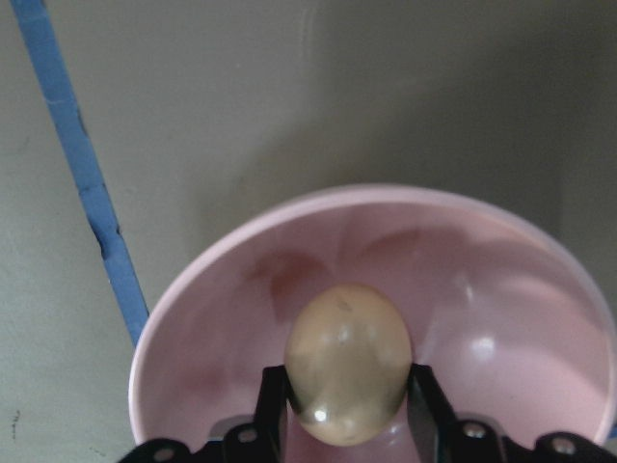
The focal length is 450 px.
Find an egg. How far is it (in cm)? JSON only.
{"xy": [348, 349], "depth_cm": 13.9}
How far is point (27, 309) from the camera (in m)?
0.170
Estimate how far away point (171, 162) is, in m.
0.150
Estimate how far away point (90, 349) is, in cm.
17.7
